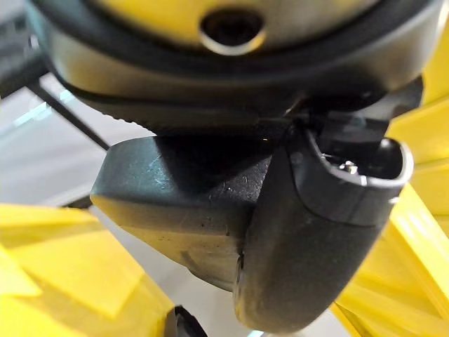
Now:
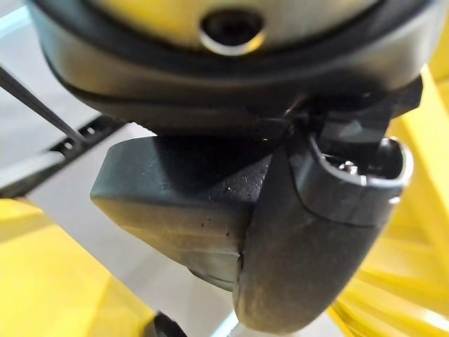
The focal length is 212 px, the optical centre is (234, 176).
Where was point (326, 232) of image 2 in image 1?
on the gripper
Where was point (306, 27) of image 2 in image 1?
on the gripper
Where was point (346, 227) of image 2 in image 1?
on the gripper
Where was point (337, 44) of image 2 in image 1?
on the gripper
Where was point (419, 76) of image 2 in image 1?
on the gripper
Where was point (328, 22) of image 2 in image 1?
on the gripper
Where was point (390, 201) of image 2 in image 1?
on the gripper
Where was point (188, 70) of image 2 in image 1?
on the gripper
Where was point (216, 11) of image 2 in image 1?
on the gripper
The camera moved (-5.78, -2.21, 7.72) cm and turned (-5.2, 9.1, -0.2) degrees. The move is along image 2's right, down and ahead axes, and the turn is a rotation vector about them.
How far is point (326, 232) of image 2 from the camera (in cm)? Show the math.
In image 1: it moves with the camera, so can't triangulate
Depth ~ 6.3 cm
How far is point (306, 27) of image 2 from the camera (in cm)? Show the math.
In image 1: it moves with the camera, so can't triangulate
Depth ~ 4.5 cm
